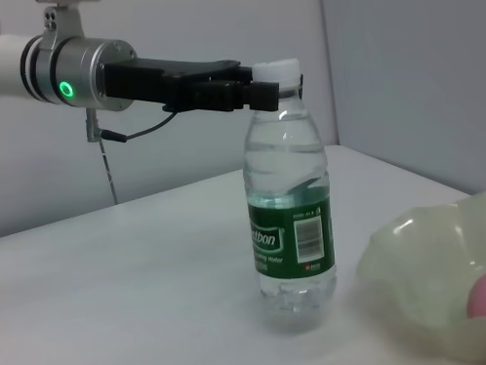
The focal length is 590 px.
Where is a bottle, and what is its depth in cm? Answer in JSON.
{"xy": [287, 180], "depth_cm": 42.3}
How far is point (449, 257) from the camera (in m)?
0.505
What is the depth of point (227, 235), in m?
0.682
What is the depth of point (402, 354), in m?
0.433
